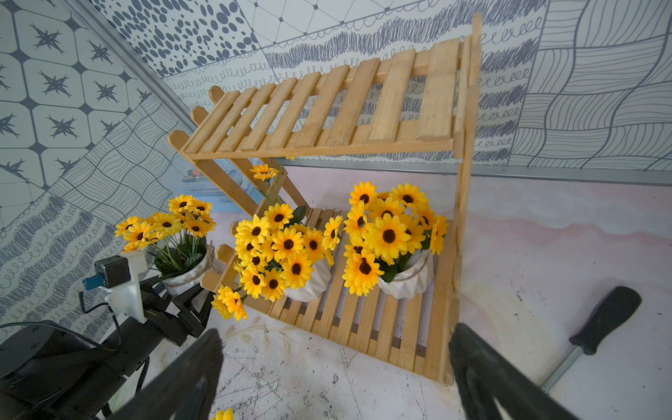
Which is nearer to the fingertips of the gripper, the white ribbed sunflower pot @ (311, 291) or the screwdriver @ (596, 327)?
The white ribbed sunflower pot

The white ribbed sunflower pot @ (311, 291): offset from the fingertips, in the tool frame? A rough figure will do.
Left by 35 millimeters, down by 185 millimeters, forward by 208 millimeters

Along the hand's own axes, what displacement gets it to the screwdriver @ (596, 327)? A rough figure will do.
Right by 289 millimeters, down by 140 millimeters, forward by 115 millimeters

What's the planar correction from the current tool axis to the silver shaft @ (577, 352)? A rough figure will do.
Right by 269 millimeters, down by 163 millimeters

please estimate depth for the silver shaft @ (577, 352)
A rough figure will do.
259 millimeters

